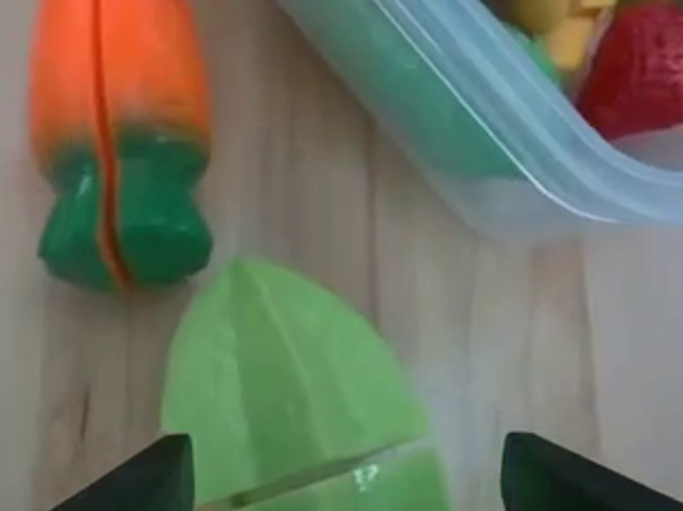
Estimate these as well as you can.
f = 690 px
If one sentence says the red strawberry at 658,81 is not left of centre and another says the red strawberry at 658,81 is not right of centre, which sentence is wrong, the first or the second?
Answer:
The second.
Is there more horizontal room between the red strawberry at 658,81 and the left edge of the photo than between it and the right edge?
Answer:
Yes.
